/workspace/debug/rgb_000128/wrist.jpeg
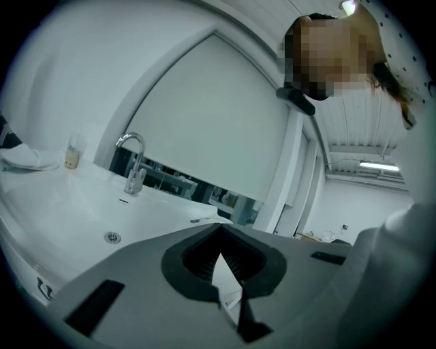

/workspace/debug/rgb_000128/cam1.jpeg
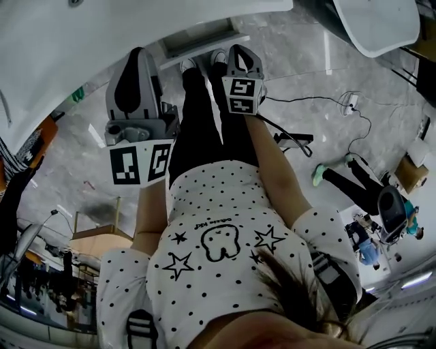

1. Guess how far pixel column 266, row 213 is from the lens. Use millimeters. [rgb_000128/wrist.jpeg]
Its depth is about 1119 mm.
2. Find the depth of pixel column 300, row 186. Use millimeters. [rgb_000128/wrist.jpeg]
Pixel column 300, row 186 sits about 1696 mm away.
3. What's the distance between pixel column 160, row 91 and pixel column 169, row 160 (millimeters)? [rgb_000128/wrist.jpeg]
Around 523 mm, point to point.
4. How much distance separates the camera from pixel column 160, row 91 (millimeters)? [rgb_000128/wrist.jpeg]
I'd say 573 mm.
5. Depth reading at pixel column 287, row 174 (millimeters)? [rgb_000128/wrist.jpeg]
Maybe 1098 mm.
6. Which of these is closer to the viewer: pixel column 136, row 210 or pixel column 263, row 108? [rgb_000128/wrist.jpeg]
Closer: pixel column 136, row 210
